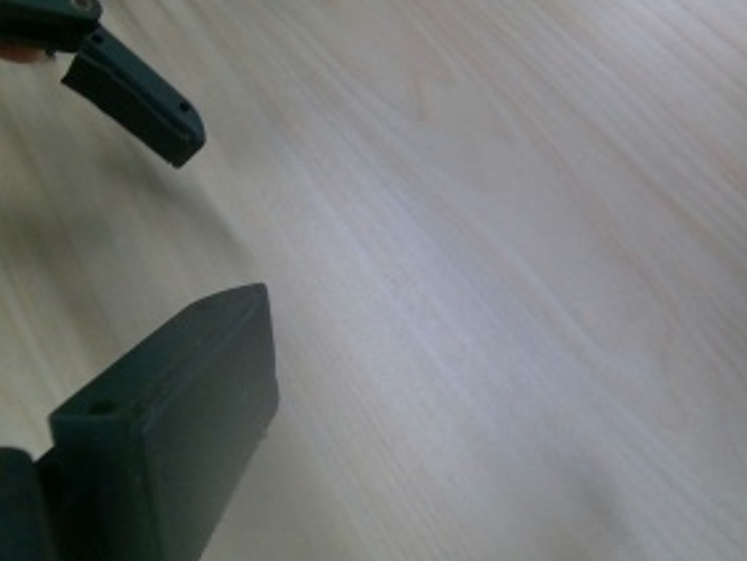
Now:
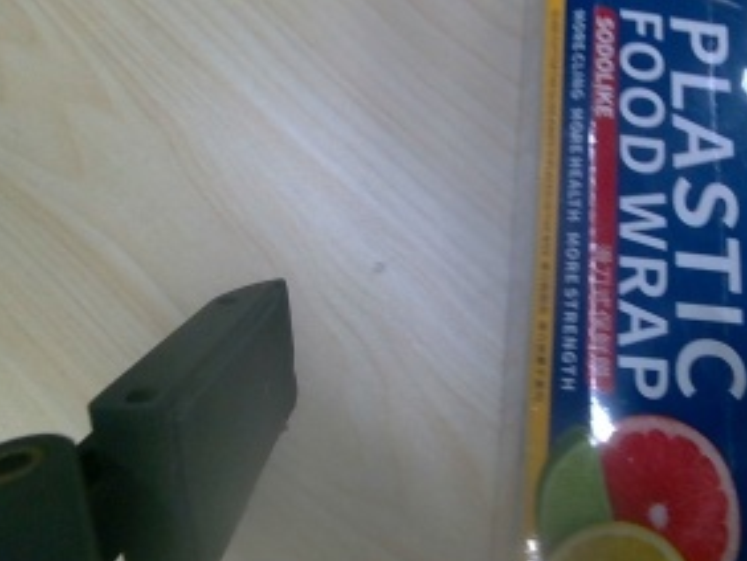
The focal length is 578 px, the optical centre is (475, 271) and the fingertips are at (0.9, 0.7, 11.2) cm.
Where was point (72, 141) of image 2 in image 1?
[479, 162]
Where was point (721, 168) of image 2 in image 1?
out of view
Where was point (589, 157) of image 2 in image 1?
out of view
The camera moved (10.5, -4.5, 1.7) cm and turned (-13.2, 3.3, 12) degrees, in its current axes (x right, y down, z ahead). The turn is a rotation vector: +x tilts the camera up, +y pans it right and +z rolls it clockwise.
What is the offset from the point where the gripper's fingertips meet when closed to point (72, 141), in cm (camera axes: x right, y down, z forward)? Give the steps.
Match in image 1: (479, 162)
Lens distortion: small
With the camera's turn undone = (479, 162) rotated by (13.2, -3.3, -12) degrees = (406, 21)
Parallax in x = 406 - 72 = 334 px
Pixels from centre = 406 - 475 = -69 px
Depth = (focal length × move right - pixels from centre × move ahead) / parallax = (578 × 10.5 - (-69) × 1.7) / 334 = (6069 - (-117.3)) / 334 = 6186.3 / 334 = 18.5 cm
Right of the camera = (x - centre x) × depth / focal length = (72 - 475) × 18.5 / 578 = -12.9 cm
Down from the camera = (y - centre y) × depth / focal length = (141 - 271) × 18.5 / 578 = -4.2 cm
From the fingertips = (right, down, depth) - fingertips = (-12.9, -4.2, 18.5) - (0.9, 0.7, 11.2) = (-13.8, -4.9, 7.3) cm
Would closing now pinch that exact spot? no
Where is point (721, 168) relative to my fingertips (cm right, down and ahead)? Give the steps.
Match in image 1: out of view, so can't triangulate
Depth ≈ 11.9 cm
Right of the camera = (x - centre x) × depth / focal length = (721 - 475) × 11.9 / 578 = 5.1 cm
Down from the camera = (y - centre y) × depth / focal length = (168 - 271) × 11.9 / 578 = -2.1 cm
From the fingertips = (right, down, depth) - fingertips = (5.1, -2.1, 11.9) - (0.9, 0.7, 11.2) = (4.2, -2.8, 0.7) cm
Would closing now pinch that exact spot? no
